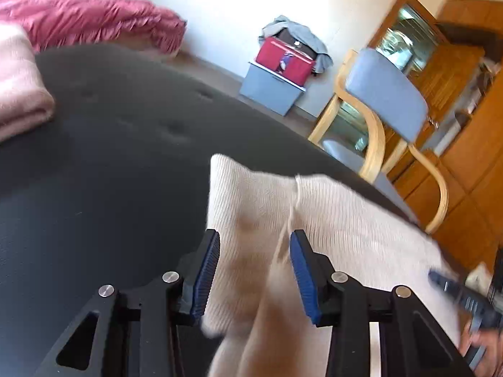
Hey, which is nearer the camera, the white cloth at 272,348 or the red bag at 278,56? Use a full sentence.
=> Between the white cloth at 272,348 and the red bag at 278,56, the one more in the foreground is the white cloth.
How long is the grey storage bin at 266,87, measured along its longest visible side in m? Use a full sentence.
=> Measured along its longest side, the grey storage bin at 266,87 is about 0.51 m.
distance from camera to the grey storage bin at 266,87 in m? Use a full sentence.
=> The scene depth at the grey storage bin at 266,87 is 1.89 m.
